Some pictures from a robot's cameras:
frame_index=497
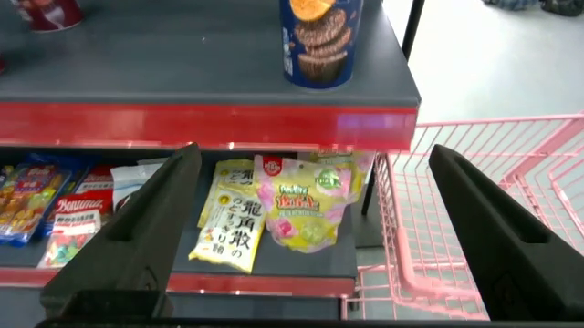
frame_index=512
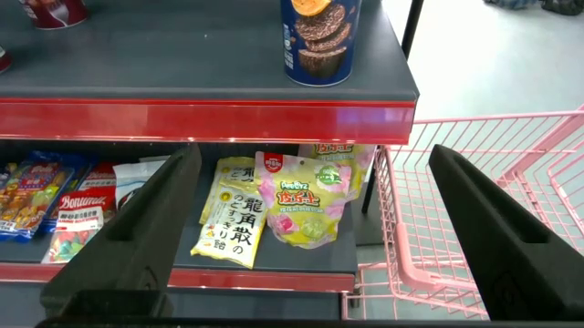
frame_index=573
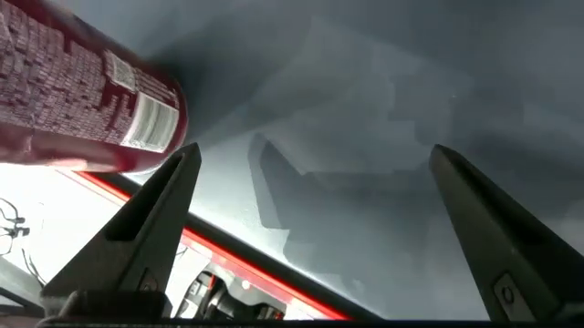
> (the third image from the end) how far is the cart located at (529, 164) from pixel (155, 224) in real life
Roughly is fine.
Approx. 75 cm.
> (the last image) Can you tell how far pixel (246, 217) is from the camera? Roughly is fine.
Approx. 16 cm.
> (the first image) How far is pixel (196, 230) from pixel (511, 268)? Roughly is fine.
Approx. 62 cm.
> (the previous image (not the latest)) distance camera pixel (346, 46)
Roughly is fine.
Approx. 25 cm.
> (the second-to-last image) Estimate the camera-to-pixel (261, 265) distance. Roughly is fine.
Approx. 58 cm.
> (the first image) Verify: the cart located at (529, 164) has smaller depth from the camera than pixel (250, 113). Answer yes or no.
No.
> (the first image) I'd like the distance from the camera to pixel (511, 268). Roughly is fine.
Approx. 7 cm.
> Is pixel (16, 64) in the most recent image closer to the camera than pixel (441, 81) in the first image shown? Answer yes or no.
Yes.
